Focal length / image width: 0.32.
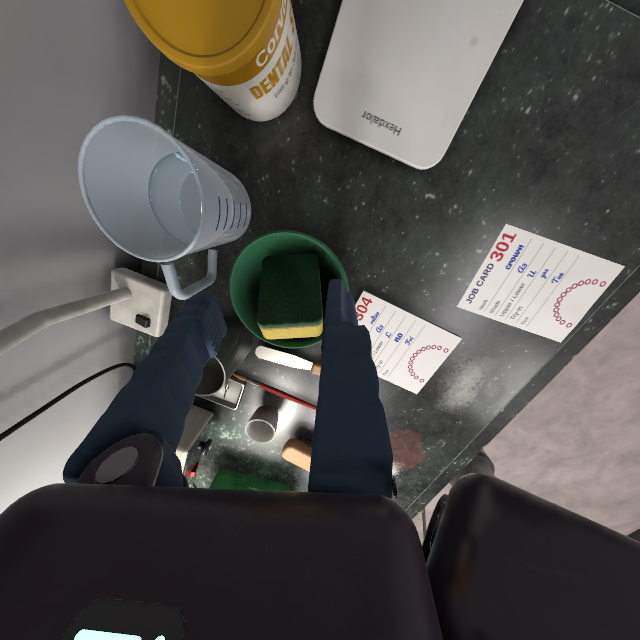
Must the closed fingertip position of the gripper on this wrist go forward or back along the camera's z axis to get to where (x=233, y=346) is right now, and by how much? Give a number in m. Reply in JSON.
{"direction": "forward", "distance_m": 0.102}

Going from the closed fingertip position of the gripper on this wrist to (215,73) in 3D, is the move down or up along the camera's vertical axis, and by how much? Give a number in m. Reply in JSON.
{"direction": "up", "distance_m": 0.149}

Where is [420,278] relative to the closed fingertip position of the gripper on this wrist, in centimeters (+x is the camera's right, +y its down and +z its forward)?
(11.9, -3.6, 10.2)

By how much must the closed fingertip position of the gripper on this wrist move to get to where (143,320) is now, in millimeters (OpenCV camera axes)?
(-253, 17, 131)

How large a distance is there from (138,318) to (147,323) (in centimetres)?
1.4

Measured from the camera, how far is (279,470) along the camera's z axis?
1.500 ft

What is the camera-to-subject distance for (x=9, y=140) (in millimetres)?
188

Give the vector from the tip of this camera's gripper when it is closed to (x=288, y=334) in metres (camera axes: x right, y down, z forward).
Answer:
(-0.041, 0.031, 0.048)

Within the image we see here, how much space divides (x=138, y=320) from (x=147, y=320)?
0.047ft

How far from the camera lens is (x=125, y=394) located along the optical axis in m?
0.095

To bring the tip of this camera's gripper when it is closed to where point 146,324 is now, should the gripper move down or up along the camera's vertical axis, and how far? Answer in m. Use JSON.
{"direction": "down", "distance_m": 0.023}

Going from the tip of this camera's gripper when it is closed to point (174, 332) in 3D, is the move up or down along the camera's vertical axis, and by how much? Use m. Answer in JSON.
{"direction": "down", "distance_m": 0.024}

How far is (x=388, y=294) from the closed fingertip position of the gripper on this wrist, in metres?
0.141

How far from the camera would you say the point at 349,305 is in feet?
0.528

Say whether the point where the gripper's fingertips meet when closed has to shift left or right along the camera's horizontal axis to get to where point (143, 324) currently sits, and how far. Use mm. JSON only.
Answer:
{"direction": "left", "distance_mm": 255}

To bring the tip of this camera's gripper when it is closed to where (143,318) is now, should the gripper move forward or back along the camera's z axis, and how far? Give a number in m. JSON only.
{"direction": "forward", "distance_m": 0.132}

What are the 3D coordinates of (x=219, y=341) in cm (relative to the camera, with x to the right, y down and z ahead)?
(-7.6, 1.6, 17.6)

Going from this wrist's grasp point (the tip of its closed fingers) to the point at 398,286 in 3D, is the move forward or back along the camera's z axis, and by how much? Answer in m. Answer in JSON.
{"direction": "forward", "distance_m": 0.109}

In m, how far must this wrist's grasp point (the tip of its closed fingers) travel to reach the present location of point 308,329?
0.053
